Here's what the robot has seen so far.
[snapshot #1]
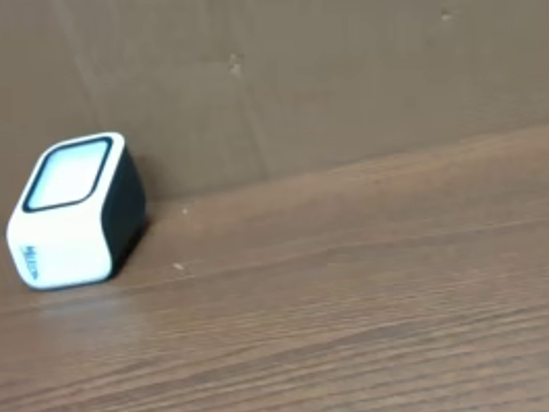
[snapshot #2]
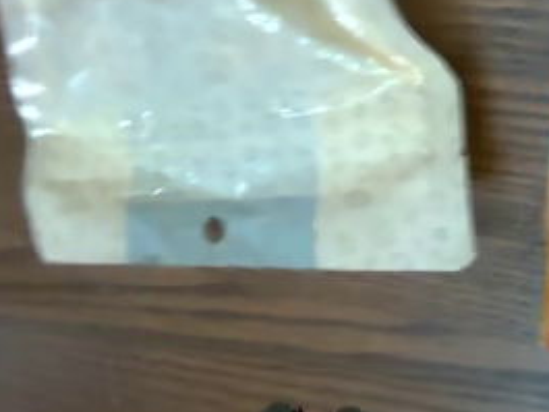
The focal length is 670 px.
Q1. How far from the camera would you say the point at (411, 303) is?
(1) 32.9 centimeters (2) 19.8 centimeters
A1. 2

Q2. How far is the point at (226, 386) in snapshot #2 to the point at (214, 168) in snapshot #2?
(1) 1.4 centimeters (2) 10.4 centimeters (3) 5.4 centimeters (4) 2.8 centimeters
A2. 2

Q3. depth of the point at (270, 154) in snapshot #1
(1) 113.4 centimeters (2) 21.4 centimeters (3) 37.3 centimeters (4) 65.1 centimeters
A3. 4

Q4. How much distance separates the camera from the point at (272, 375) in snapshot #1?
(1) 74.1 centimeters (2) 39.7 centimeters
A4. 2

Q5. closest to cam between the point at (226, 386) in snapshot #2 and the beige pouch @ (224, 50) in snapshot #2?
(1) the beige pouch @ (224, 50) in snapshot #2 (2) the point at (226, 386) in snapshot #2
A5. 1

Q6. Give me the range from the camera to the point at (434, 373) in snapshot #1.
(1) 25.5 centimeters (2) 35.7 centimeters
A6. 2

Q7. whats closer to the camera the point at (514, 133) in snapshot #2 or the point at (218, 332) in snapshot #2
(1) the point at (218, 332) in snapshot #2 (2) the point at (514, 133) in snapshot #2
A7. 2

